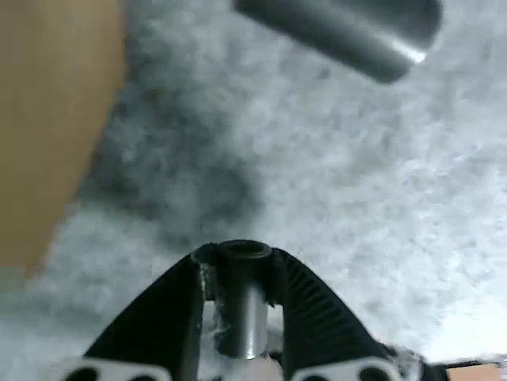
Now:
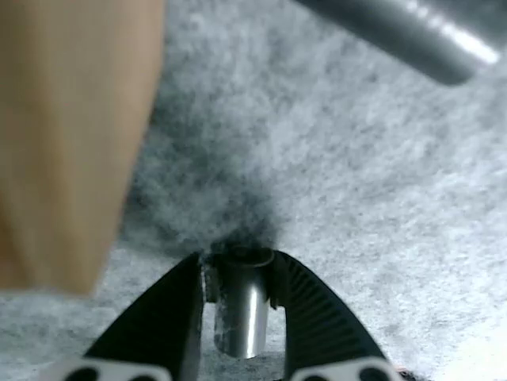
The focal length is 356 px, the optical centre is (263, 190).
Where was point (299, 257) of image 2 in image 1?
[277, 239]
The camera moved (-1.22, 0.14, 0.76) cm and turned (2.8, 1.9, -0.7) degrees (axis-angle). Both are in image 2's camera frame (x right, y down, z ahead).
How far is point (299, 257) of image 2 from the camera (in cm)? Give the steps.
Same point in image 1: (277, 239)
Lens distortion: small
Without the rotation = (277, 239) rotated by (-2.8, -1.9, 0.7) degrees = (265, 257)
Shift in x = 265 - 299 = -34 px
Pixels from centre = 265 - 263 = 2 px
Depth = (focal length * move right - pixels from centre * move ahead) / shift = (356 * (-1.22) - 2 * 0.76) / (-34) = (-434.32 - 1.52) / (-34) = -435.84 / (-34) = 12.8 cm
